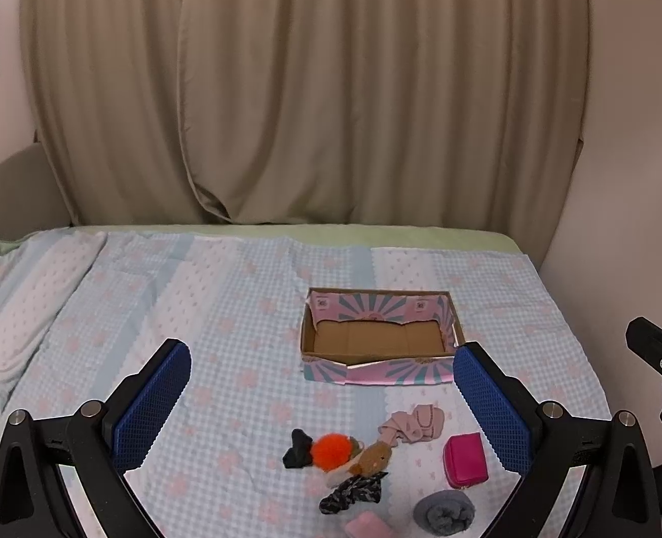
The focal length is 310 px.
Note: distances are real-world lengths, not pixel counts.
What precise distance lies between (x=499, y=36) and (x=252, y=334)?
3.749ft

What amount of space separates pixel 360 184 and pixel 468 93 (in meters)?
0.499

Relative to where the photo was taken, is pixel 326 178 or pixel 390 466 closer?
pixel 390 466

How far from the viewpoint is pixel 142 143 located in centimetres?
90.2

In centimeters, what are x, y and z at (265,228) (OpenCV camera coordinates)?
(-23.2, -14.4, 108.5)

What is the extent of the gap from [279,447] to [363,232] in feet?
2.520

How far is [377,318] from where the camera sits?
70.5 cm

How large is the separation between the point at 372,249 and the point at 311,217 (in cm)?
23.9

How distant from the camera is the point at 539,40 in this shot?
61.2 cm

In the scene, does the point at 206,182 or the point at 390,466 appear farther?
the point at 206,182

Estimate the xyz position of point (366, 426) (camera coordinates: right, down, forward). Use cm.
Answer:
(7.0, 30.4, 54.4)

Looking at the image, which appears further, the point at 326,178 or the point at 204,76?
the point at 326,178

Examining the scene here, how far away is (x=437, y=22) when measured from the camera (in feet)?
2.224

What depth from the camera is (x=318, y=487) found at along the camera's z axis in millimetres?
441

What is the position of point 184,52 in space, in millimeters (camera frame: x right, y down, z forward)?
(-454, -670, 714)

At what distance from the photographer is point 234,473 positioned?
448 mm

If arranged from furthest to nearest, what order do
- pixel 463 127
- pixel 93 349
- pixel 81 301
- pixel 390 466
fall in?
pixel 463 127
pixel 81 301
pixel 93 349
pixel 390 466

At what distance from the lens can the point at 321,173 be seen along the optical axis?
0.988 metres

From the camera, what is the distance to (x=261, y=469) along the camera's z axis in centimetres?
46.2

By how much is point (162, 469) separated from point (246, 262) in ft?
2.138

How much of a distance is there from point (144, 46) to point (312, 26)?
57.0 cm

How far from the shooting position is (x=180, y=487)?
405mm

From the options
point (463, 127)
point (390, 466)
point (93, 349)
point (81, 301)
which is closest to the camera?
point (390, 466)
